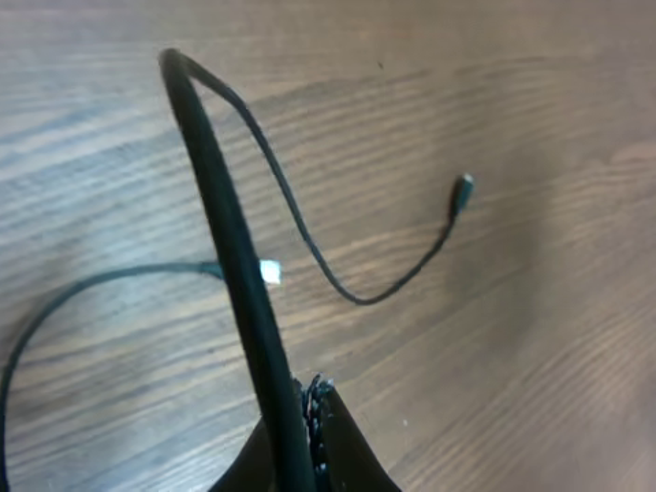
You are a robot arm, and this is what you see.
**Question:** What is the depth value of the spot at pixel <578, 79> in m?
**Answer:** 0.490

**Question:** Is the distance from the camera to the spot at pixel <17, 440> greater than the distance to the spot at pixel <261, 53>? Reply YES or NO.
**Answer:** NO

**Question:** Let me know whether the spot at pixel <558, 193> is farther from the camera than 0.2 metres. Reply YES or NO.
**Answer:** YES

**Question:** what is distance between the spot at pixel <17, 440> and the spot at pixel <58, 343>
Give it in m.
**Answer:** 0.050

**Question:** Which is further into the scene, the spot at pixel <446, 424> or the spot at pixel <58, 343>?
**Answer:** spot at pixel <446, 424>

